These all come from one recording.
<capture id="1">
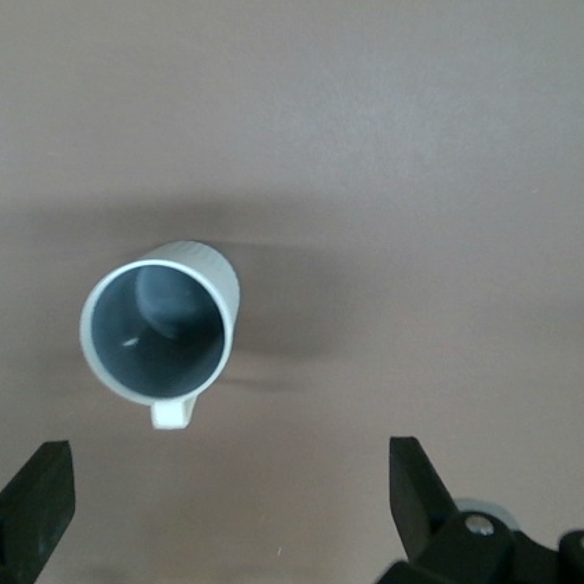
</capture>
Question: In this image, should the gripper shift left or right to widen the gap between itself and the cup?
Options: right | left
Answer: right

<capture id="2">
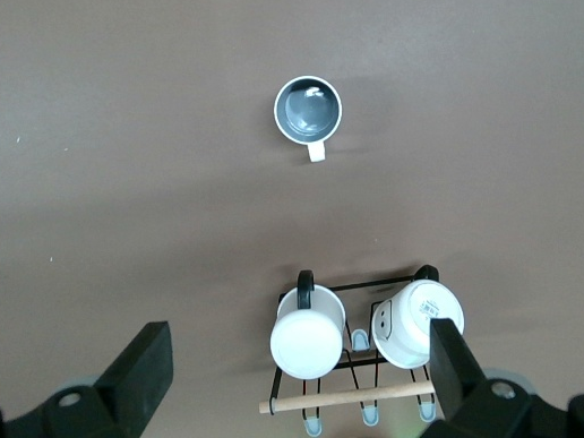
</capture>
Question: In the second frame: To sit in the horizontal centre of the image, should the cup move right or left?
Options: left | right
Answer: left

